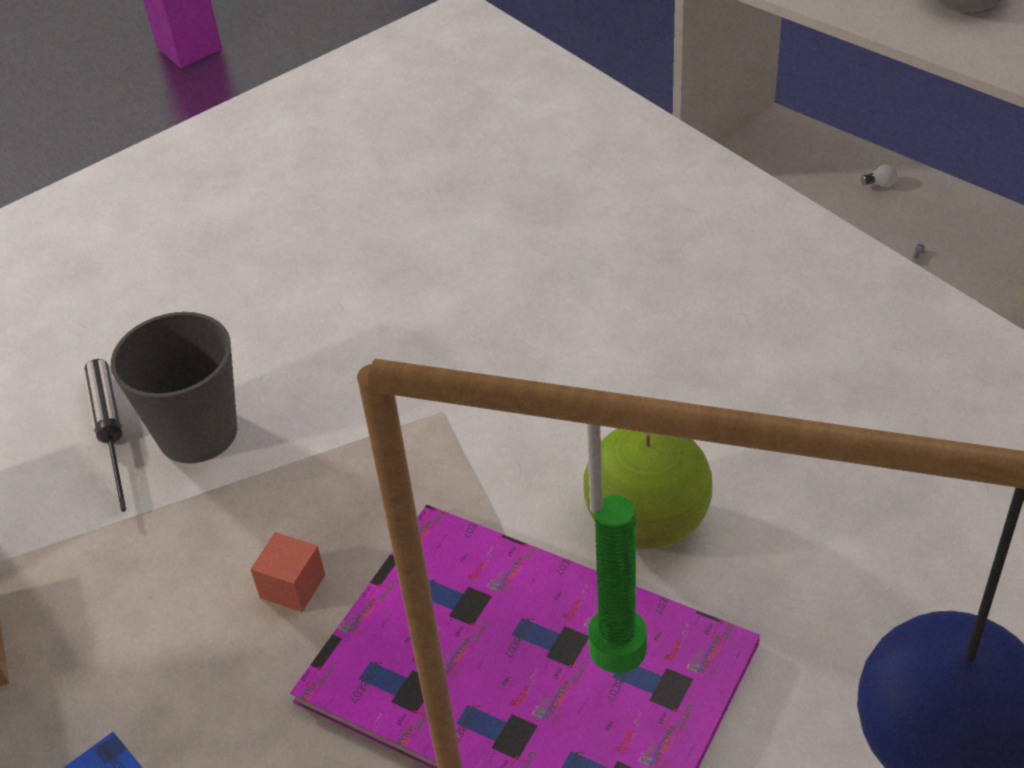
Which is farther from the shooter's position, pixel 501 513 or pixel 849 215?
pixel 849 215

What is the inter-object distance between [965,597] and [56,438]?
2.113 ft

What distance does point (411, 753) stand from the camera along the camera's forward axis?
2.732 feet

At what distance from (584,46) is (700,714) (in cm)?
199.1

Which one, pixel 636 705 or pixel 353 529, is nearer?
pixel 636 705

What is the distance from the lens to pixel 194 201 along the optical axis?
122.1 cm

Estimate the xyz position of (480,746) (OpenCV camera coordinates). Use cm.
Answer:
(-1.8, 21.2, 82.4)

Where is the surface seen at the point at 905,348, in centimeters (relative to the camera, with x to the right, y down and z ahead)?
(29.1, -2.6, 104.2)

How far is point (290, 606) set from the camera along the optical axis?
91.2 cm

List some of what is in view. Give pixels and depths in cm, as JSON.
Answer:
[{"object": "book", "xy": [525, 663], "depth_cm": 86.1}, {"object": "cup", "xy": [174, 367], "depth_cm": 102.1}]

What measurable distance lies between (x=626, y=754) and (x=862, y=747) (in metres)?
0.138

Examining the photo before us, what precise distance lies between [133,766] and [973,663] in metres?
0.567

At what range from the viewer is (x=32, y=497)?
99.7 centimetres

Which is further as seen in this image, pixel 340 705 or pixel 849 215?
pixel 849 215

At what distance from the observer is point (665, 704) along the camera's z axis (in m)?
0.835

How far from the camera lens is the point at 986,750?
404mm

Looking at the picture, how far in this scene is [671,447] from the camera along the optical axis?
35.05 inches

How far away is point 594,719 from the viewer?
83.1 centimetres
